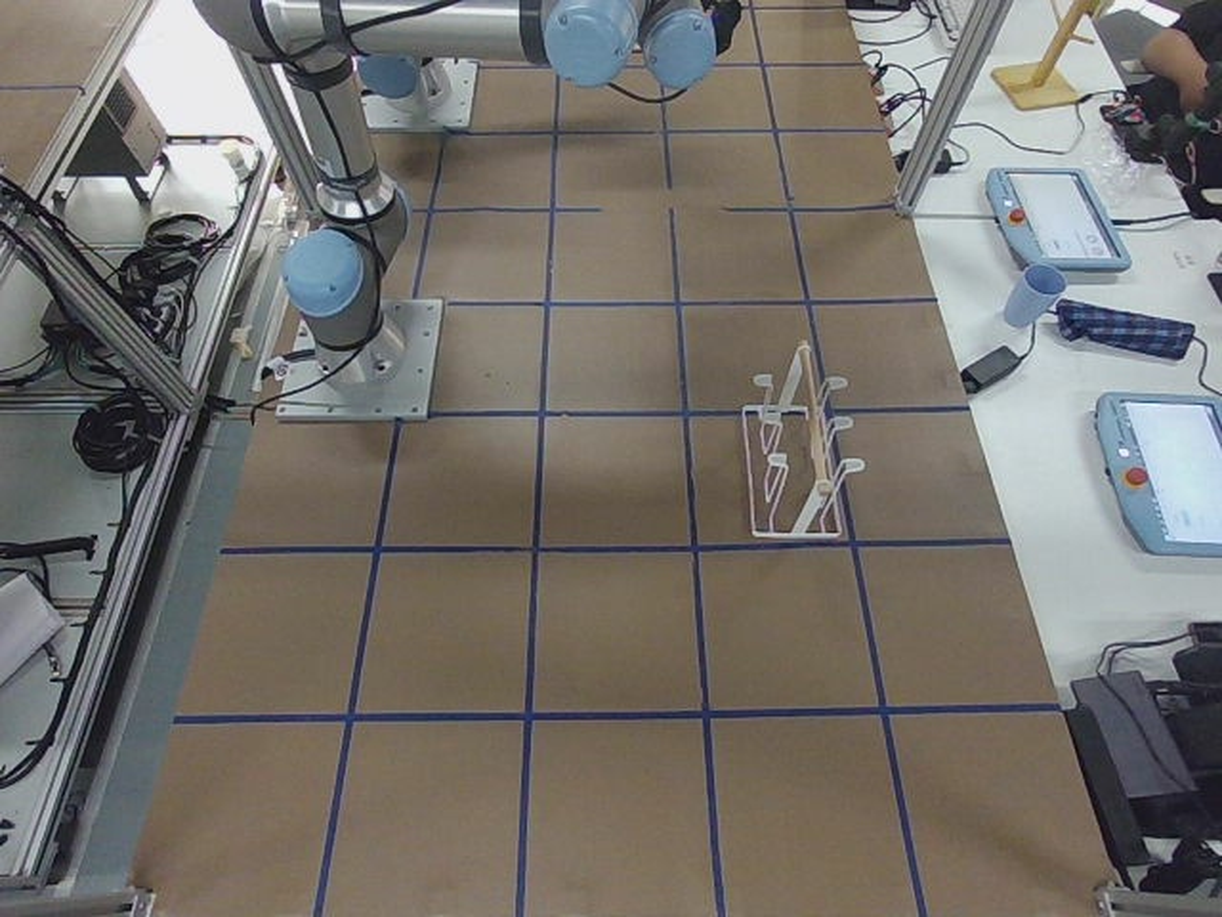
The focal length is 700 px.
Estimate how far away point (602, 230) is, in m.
1.396
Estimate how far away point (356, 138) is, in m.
0.968
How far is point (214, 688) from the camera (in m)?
0.963
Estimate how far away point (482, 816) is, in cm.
88.9
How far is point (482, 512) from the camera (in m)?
1.092
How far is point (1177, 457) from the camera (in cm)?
119.0
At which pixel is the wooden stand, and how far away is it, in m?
(1035, 85), 1.719 m
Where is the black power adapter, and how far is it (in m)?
(974, 375), 1.279 m
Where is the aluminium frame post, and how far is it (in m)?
(967, 67), 1.141 m
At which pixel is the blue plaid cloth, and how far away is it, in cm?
(1077, 319), 133.2 cm
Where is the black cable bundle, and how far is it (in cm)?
(119, 430), 199.7 cm
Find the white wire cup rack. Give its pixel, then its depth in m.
(795, 484), 1.115 m
